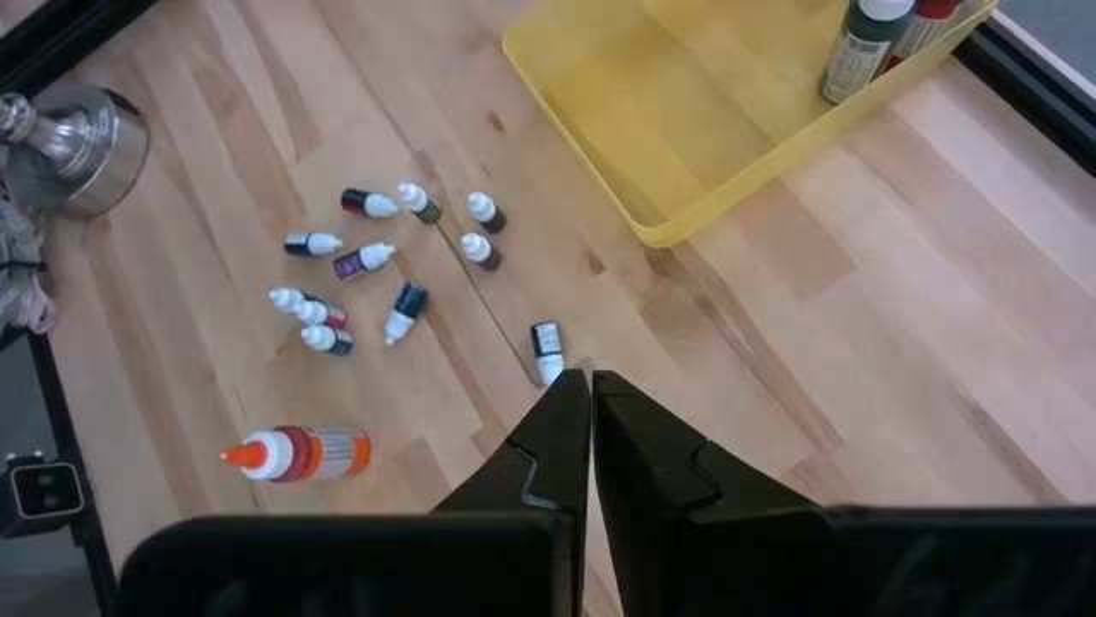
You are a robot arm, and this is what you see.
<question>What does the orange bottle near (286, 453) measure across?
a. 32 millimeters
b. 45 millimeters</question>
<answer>a.</answer>
